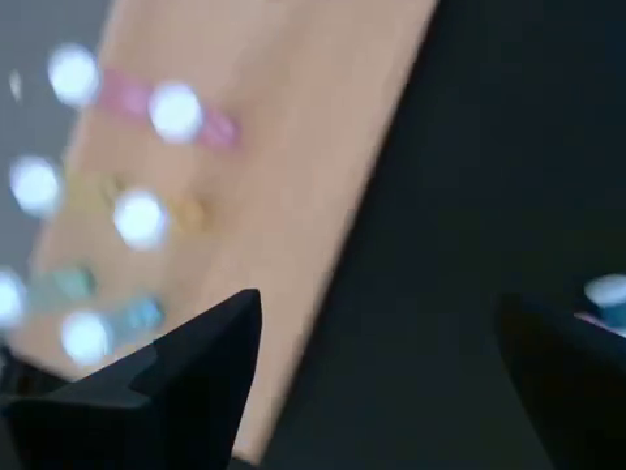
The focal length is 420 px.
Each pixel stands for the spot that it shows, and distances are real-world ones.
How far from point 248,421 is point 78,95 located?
0.22 meters

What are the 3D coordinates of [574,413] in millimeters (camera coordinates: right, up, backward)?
(46, -32, -71)

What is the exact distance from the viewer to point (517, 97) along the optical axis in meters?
0.29

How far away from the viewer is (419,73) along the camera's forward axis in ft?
0.98

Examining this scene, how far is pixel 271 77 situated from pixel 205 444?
9.32 inches

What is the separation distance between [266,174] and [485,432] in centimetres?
24.4

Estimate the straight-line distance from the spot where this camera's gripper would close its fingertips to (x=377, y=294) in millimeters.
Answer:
205

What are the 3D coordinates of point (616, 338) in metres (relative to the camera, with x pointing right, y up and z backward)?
(0.054, -0.018, -0.071)

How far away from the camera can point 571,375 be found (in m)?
0.07

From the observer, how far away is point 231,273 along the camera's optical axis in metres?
0.28

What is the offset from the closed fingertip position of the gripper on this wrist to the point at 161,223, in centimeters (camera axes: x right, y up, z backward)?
(-9.8, 2.6, -12.3)

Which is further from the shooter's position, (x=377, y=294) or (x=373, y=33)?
(x=377, y=294)

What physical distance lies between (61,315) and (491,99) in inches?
13.22

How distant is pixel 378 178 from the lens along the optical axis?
30.6 centimetres

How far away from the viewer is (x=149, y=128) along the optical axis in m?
0.28

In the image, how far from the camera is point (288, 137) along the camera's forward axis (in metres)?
0.27

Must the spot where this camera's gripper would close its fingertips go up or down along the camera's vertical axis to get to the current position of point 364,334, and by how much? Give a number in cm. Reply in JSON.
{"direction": "down", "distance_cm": 5.4}

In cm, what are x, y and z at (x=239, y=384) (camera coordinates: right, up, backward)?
(-1.6, -3.2, -9.2)

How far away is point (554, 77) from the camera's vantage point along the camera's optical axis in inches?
11.17

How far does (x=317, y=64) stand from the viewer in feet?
0.87

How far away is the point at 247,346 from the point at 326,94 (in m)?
0.20

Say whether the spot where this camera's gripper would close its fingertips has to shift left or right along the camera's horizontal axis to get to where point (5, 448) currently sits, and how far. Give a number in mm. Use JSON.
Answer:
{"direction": "left", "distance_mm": 43}

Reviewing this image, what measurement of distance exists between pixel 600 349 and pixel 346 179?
0.21m

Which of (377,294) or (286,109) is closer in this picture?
(286,109)

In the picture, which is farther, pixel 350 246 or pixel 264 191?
pixel 350 246
